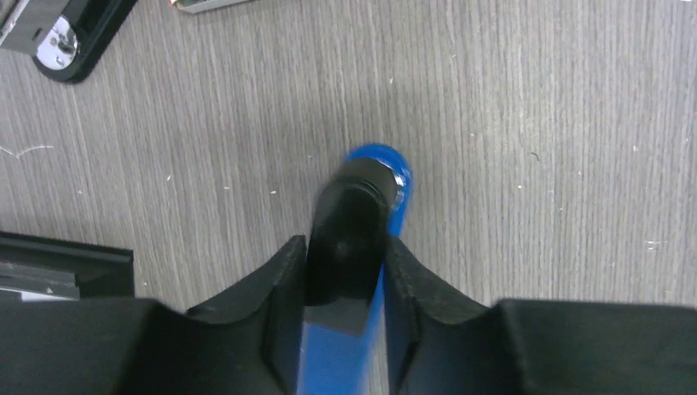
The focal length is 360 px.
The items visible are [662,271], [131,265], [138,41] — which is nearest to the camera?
[662,271]

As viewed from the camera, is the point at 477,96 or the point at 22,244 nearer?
the point at 477,96

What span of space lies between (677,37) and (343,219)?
0.510 ft

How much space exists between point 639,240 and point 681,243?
17 mm

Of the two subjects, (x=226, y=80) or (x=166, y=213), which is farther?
(x=166, y=213)

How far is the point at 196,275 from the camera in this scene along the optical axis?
0.681 ft

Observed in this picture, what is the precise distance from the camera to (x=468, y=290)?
0.583ft

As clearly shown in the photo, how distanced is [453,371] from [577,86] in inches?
5.87

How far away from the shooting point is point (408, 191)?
17.0 cm

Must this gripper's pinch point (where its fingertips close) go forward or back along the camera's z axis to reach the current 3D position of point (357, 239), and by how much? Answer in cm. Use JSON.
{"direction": "back", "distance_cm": 2.2}

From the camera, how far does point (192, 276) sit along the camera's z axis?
0.208m

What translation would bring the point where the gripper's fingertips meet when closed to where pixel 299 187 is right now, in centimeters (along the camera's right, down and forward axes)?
(-2.3, -2.4, 3.6)

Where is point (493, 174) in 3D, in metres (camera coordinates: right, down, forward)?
(0.068, -0.012, 0.166)

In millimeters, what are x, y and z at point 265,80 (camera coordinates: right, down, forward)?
(-42, -61, 179)

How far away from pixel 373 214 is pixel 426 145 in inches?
2.39

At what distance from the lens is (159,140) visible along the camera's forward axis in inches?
7.77

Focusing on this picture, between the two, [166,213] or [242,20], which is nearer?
[242,20]

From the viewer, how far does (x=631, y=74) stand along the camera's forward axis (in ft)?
0.487

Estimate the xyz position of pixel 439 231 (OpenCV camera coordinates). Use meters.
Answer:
(0.045, 0.016, 0.176)

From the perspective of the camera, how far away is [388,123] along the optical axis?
17.1cm

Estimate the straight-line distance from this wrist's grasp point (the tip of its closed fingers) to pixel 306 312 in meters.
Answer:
0.031

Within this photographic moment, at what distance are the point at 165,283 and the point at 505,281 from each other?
0.192 metres

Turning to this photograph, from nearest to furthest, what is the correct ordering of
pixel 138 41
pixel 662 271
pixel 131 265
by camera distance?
pixel 662 271
pixel 138 41
pixel 131 265

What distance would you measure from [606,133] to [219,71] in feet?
0.612

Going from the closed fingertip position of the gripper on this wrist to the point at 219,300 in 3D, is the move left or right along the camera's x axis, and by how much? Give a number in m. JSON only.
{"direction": "left", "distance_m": 0.026}

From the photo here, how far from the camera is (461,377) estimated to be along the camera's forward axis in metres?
0.052

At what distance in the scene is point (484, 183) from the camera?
0.168 metres
